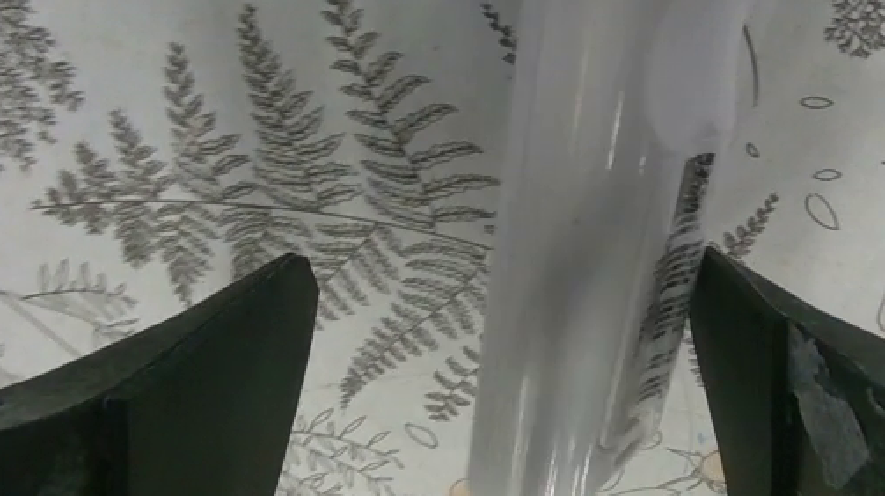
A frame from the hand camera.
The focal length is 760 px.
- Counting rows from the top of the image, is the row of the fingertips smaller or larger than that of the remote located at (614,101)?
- larger
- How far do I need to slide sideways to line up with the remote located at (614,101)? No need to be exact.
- 2 cm to the right
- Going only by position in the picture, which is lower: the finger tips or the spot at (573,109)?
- the finger tips
